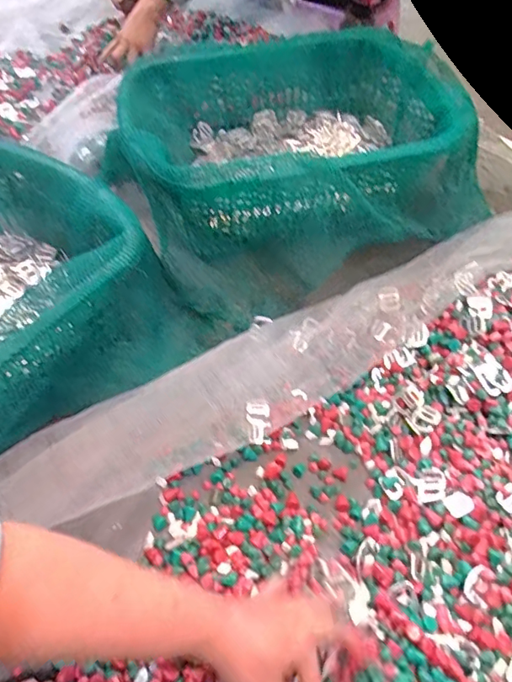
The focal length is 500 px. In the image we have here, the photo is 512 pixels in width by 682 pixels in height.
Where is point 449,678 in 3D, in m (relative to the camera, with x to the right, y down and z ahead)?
(0.161, 0.282, 0.419)

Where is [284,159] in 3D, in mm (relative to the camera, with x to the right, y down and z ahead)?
(35, -225, 622)

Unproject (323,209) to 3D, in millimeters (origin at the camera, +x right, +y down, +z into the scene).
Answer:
(99, -192, 729)

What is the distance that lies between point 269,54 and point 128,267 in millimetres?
532

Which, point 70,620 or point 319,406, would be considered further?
point 319,406

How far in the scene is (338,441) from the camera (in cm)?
57.3

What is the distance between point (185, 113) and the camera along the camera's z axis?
2.838 ft

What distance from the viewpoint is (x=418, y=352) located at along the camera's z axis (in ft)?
2.02

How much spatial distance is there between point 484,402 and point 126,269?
414 mm

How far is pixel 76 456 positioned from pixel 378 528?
12.26 inches

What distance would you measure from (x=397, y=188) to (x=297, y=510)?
19.12 inches

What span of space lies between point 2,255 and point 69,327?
0.858ft

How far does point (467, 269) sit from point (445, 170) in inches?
7.74

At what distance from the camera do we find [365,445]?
0.57 metres

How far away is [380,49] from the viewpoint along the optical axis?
860 millimetres

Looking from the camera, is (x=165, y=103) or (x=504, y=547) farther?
(x=165, y=103)

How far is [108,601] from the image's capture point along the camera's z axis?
295 millimetres

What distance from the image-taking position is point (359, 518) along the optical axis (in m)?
0.53

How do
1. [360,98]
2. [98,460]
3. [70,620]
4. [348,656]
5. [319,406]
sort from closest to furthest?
1. [70,620]
2. [348,656]
3. [98,460]
4. [319,406]
5. [360,98]

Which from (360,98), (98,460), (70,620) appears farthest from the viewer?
(360,98)

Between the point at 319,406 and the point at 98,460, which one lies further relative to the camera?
the point at 319,406

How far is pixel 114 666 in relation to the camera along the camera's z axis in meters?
0.44

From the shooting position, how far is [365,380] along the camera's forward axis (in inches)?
24.30
